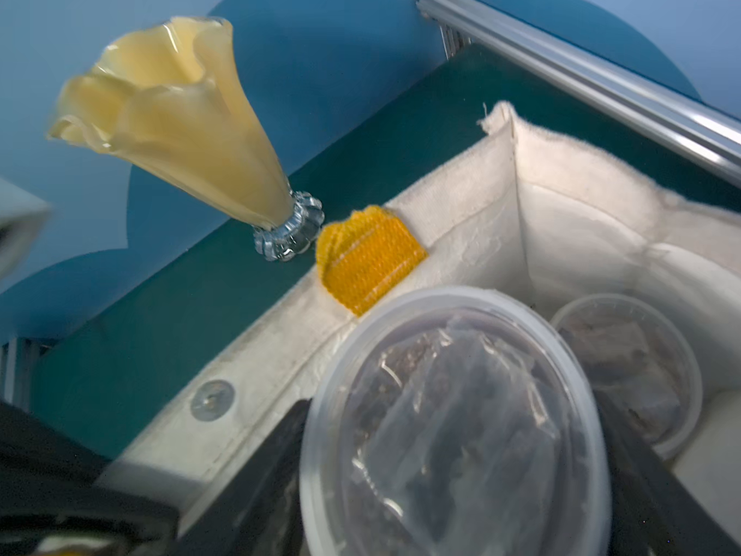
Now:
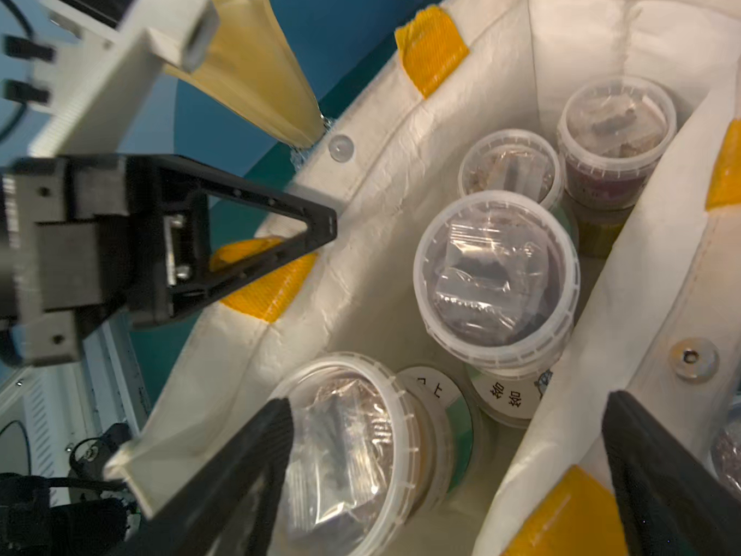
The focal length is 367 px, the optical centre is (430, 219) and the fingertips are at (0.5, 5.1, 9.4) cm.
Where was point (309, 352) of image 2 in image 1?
out of view
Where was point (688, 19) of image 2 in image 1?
[737, 291]
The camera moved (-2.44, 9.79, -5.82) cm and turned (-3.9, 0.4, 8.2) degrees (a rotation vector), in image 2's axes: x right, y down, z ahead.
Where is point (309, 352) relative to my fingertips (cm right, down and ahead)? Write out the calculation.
In image 1: out of view, so can't triangulate
Depth ≈ 20.1 cm
Right of the camera ≈ -6.6 cm
Down from the camera ≈ 6.8 cm
From the fingertips = (right, down, depth) - fingertips = (-6.6, 6.8, 20.1) - (0.5, 5.1, 9.4) = (-7.1, 1.7, 10.7) cm
Is that point where the fingertips would close? no
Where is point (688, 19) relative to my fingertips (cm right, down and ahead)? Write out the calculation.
In image 1: (737, 291)
Lens distortion: small, but non-square pixels can throw off triangulation
Depth ≈ 19.4 cm
Right of the camera ≈ 13.7 cm
Down from the camera ≈ -9.8 cm
From the fingertips = (right, down, depth) - fingertips = (13.7, -9.8, 19.4) - (0.5, 5.1, 9.4) = (13.2, -14.9, 10.0) cm
Is that point where the fingertips would close? no
